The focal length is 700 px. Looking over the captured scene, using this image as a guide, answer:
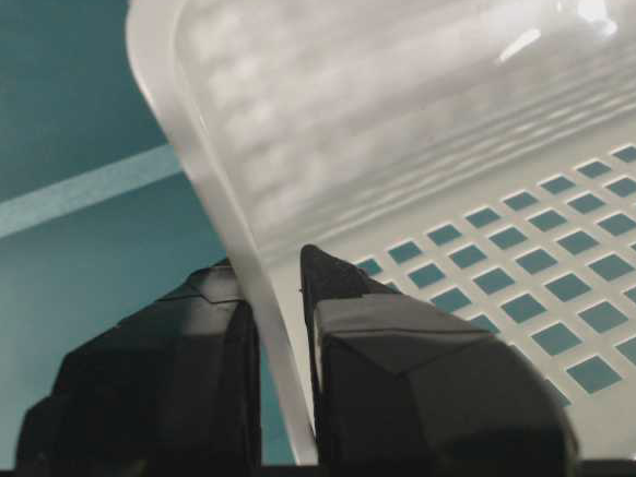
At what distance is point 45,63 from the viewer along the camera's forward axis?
23.2 cm

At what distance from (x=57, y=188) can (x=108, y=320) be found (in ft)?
0.20

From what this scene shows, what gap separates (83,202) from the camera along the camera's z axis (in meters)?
0.26

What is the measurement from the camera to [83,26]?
0.23m

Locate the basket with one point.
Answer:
(401, 102)

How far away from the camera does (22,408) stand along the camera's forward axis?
11.24 inches

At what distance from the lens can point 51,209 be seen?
254 mm

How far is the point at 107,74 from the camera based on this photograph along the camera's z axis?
0.791 feet

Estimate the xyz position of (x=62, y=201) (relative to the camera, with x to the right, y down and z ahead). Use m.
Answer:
(-0.094, -0.014, 0.254)

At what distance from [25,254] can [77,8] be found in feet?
0.30

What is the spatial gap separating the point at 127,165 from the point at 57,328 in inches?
2.88

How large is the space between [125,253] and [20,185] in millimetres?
48

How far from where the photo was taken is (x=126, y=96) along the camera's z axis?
0.811 feet

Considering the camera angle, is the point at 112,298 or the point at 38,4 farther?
the point at 112,298

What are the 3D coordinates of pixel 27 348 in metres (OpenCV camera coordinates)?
(-0.116, 0.044, 0.274)

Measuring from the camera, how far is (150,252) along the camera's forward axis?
0.28m
